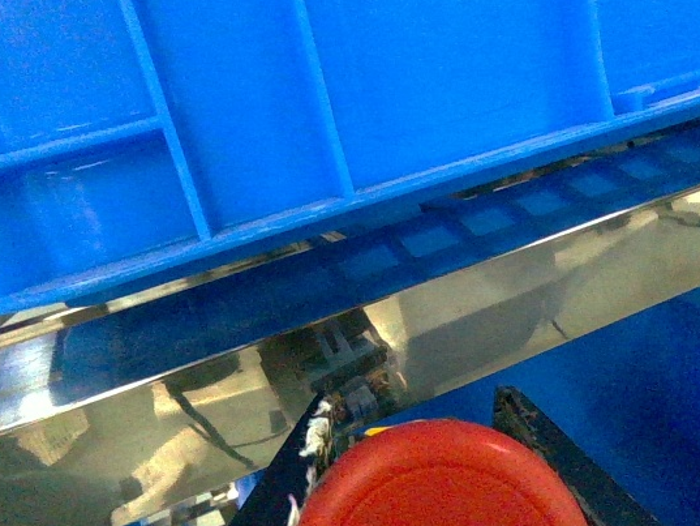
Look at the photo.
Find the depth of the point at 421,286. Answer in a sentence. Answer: The point at 421,286 appears at a camera distance of 136 mm.
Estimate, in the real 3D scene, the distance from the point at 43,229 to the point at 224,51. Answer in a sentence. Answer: Measured in 3D, the distance from the point at 43,229 to the point at 224,51 is 49 mm.
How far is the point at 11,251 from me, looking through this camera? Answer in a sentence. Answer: The photo places the point at 11,251 at a depth of 100 mm.
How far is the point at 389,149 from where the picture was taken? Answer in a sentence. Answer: The range from the camera to the point at 389,149 is 120 mm.
